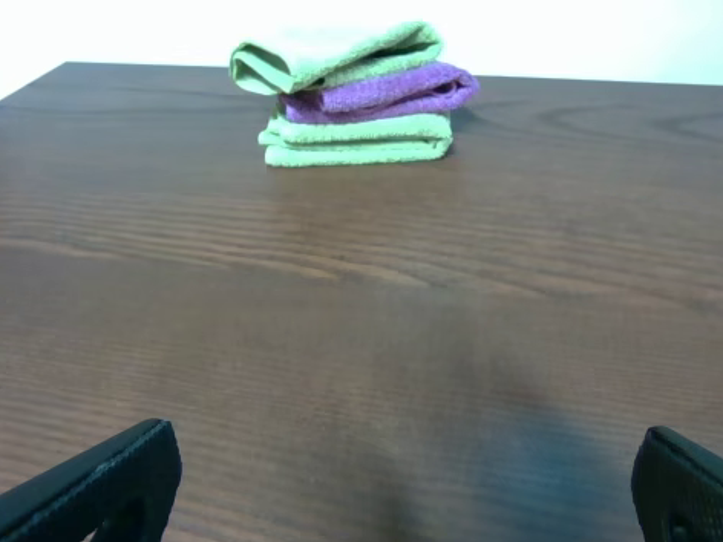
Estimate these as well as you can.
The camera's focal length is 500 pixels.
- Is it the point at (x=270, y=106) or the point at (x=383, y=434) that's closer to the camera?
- the point at (x=383, y=434)
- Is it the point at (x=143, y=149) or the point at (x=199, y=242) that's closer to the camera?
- the point at (x=199, y=242)
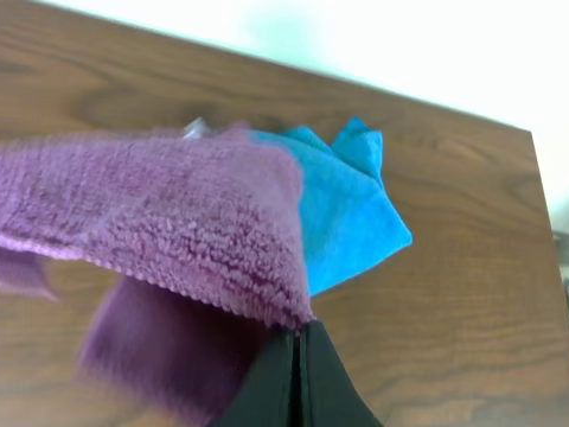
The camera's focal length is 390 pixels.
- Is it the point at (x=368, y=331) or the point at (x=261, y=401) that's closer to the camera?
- the point at (x=261, y=401)
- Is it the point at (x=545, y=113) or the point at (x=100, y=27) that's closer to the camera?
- the point at (x=100, y=27)
